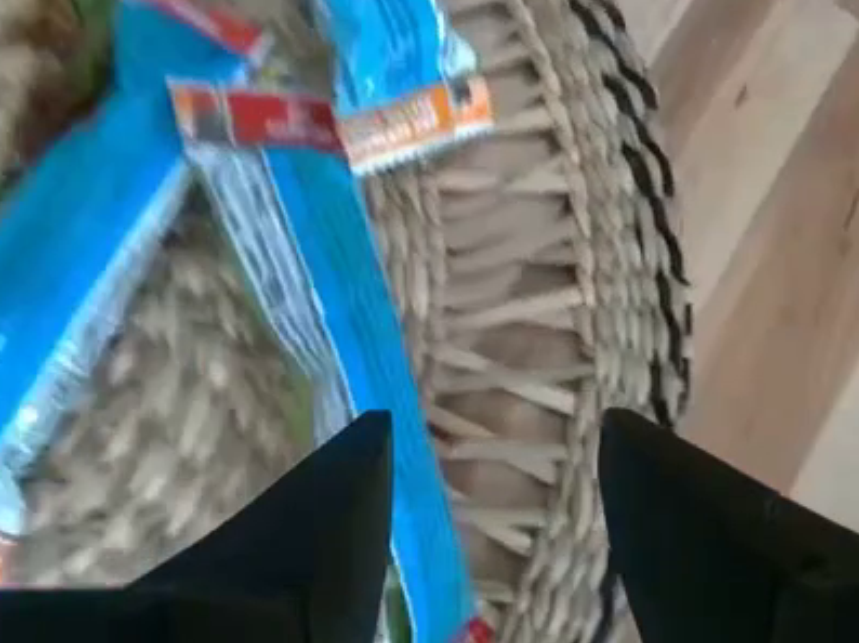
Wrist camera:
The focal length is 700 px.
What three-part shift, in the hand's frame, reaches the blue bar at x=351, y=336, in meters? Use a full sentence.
In gripper coordinates, the offset from the fingertips to the blue bar at x=351, y=336 is 0.026 metres to the left, 0.002 metres up and 0.036 metres forward.

